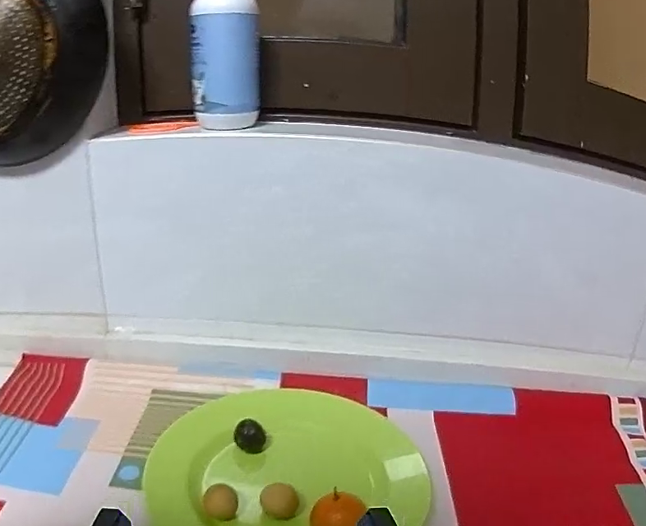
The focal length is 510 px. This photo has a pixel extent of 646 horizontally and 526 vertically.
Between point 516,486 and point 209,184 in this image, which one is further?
point 209,184

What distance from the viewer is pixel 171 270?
475 millimetres

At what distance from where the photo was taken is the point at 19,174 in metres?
0.436

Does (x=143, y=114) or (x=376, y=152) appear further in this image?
(x=143, y=114)

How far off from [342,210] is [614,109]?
1.093 ft

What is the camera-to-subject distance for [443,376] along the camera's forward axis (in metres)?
0.491

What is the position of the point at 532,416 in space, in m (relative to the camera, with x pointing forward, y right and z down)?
(0.463, 0.215, 0.141)

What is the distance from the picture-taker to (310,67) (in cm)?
47.8

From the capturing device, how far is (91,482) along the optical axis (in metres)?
0.340

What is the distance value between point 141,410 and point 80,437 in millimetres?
66

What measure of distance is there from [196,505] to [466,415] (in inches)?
10.69

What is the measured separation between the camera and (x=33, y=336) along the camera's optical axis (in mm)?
482

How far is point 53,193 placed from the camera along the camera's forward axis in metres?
0.445

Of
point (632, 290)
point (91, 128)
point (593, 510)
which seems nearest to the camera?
point (593, 510)

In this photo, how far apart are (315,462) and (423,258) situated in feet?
0.690

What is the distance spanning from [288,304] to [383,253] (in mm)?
104

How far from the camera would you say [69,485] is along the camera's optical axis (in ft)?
1.093

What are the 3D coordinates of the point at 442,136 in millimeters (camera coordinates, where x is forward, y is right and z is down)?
(483, 119, -128)

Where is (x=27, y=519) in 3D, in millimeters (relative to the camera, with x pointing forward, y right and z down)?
(292, -218, 183)

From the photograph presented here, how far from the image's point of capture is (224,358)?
1.598 feet

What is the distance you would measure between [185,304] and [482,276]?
29.1 cm

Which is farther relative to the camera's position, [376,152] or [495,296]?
[495,296]

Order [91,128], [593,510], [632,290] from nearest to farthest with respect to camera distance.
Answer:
[593,510]
[91,128]
[632,290]
